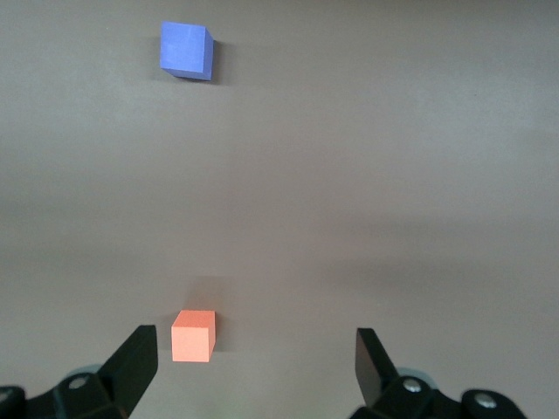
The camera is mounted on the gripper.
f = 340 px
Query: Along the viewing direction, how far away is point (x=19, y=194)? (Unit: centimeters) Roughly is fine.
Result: 55cm
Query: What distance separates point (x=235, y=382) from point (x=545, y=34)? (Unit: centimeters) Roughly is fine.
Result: 78cm
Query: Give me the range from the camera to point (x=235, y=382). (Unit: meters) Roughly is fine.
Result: 0.63m
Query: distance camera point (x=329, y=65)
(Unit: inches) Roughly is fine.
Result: 21in
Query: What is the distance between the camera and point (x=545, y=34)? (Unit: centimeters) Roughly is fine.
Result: 52cm
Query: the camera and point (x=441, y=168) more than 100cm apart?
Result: no
